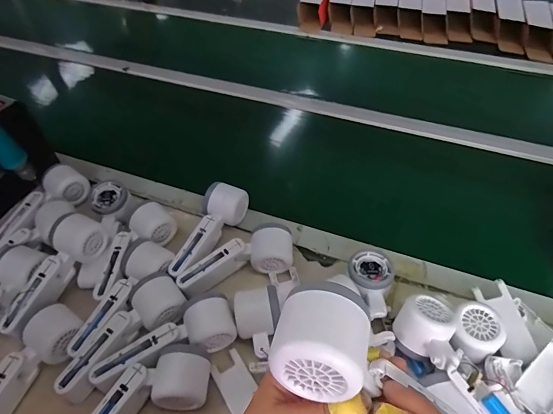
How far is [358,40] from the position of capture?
3.301 feet

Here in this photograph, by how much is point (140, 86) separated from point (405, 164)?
2.070 feet

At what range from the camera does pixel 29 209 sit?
1.858 ft

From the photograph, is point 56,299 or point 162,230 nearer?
point 56,299

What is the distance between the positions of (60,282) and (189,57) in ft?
2.734

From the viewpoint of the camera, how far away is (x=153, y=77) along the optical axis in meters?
0.919

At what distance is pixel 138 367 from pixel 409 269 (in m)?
0.373

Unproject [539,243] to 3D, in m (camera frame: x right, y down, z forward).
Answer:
(0.397, 0.055, 0.585)

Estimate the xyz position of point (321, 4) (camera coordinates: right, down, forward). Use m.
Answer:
(0.120, -0.544, 1.031)

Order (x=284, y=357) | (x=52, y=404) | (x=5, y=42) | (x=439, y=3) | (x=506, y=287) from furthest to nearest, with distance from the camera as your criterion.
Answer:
(x=439, y=3)
(x=5, y=42)
(x=506, y=287)
(x=52, y=404)
(x=284, y=357)

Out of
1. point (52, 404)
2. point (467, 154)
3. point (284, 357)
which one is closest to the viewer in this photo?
point (284, 357)

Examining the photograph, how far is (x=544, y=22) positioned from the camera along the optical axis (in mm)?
911

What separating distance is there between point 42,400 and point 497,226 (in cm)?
66.5

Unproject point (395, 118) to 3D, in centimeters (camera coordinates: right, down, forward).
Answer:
(23.9, -17.8, 77.3)

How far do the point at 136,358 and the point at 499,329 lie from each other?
1.328 feet

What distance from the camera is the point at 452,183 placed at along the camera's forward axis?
63.8 cm

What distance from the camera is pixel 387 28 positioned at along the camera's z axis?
101.4 centimetres

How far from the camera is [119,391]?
411mm

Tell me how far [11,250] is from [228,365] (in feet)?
1.073

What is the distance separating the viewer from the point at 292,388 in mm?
244

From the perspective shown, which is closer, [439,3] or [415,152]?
[415,152]

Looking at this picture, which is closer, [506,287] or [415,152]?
[506,287]

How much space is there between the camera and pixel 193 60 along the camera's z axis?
1137mm
